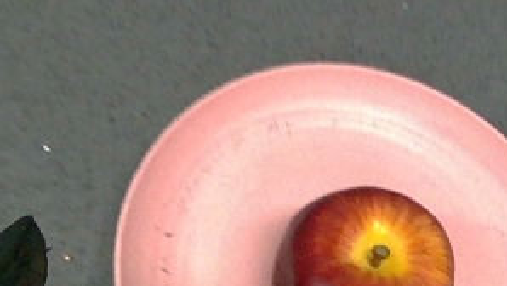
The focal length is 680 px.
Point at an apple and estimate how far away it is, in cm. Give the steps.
Location: (366, 261)
Edge pixels: (273, 282), (453, 282)
Span in pixels = 453 - 273 = 180 px
Real span: about 7.2 cm
Distance from the camera = focal length * real span / span in pixels = 680 * 7.2 / 180 = 27.2 cm
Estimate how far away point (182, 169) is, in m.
0.349
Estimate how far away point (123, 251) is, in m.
0.306
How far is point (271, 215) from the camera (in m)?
0.352
